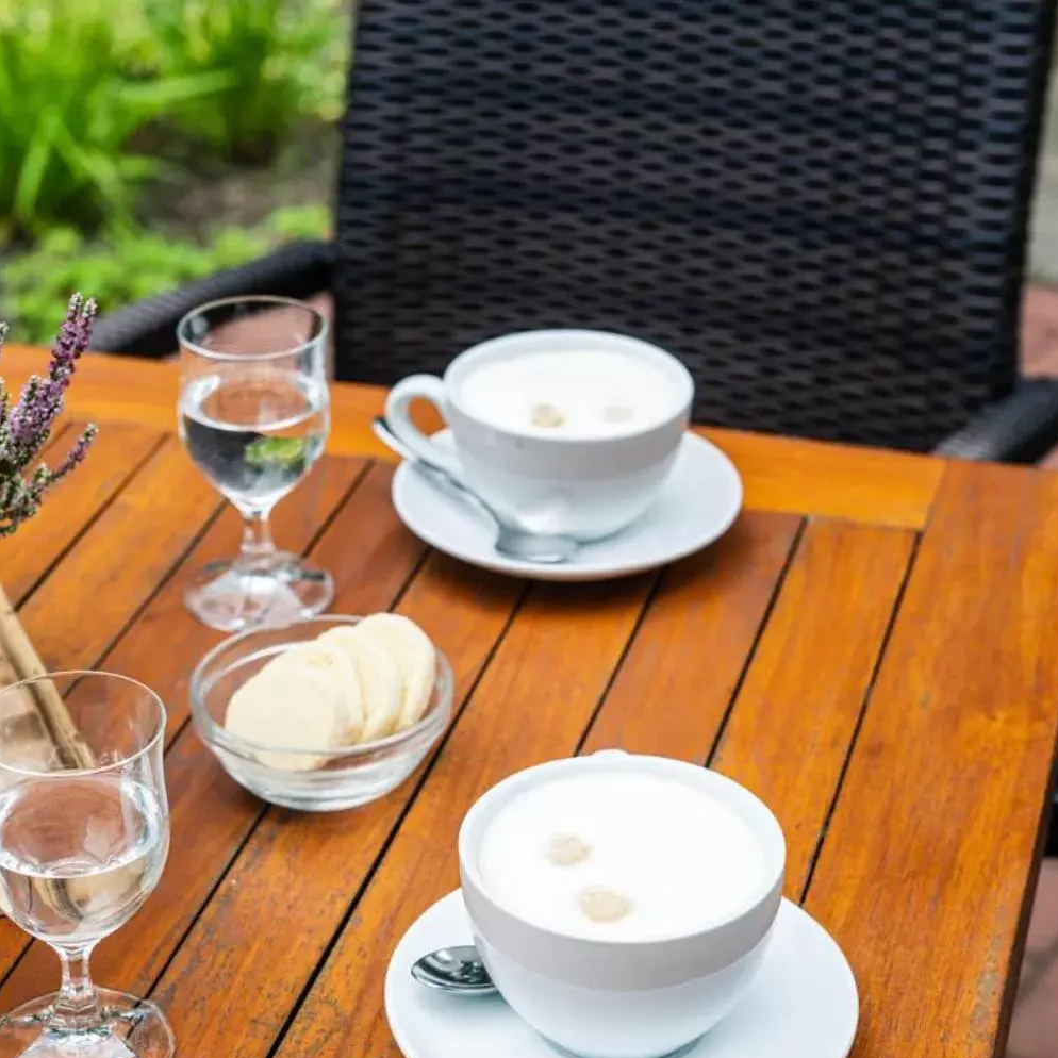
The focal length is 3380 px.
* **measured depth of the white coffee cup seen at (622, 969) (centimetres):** 111.5
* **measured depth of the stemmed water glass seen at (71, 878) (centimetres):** 114.0
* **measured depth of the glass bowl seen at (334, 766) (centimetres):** 129.3
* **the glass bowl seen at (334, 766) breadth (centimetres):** 9.1
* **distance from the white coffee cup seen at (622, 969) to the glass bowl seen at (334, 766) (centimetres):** 21.4
